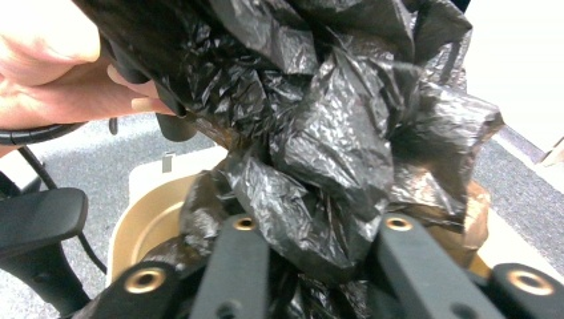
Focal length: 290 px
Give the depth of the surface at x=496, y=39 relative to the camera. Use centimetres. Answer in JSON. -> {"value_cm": 140.7}
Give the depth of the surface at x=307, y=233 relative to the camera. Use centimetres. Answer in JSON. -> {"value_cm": 6.9}
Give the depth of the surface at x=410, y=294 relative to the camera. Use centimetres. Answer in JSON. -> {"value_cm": 5.3}
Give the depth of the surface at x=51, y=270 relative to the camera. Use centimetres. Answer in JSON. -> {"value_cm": 44.9}
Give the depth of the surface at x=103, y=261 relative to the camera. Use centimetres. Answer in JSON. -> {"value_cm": 108.7}
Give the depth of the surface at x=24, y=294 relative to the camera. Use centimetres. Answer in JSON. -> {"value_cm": 105.6}
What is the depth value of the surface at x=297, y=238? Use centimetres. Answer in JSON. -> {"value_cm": 6.8}
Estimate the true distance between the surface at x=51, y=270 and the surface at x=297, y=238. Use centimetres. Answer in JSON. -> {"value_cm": 54.9}
